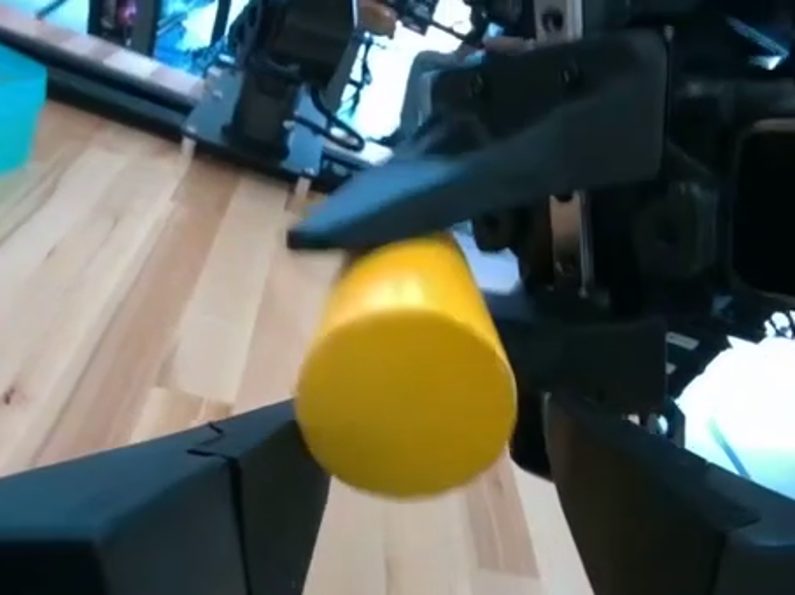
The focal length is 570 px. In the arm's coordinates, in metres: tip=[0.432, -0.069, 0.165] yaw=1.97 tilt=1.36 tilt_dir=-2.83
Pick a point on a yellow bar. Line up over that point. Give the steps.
Yellow bar: at (405, 403)
Where the gripper would land: below the picture
Error right in the picture ≈ -0.018 m
Error up in the picture ≈ -0.025 m, after correcting for the viewing angle (in raw pixels, the point is above the landing spot)
Picture right, in the arm's axes = (cos(yaw), sin(yaw)) = (cos(1.97), sin(1.97)) = (-0.389, 0.921)
Picture up, in the arm's axes = (-sin(yaw), cos(yaw)) = (-0.921, -0.389)
Move = error right × picture right + error up × picture up = -0.018 × (-0.389, 0.921) + (-0.025) × (-0.921, -0.389) = (0.030, -0.007) m
Target = tip + move = (0.432, -0.069) + (0.030, -0.007) = (0.462, -0.076) m
Length of the move = √(0.030² + (-0.007)²) = 0.031 m
Lined up before moving (within 0.02 m)? 0.031 ≥ 0.02, so no
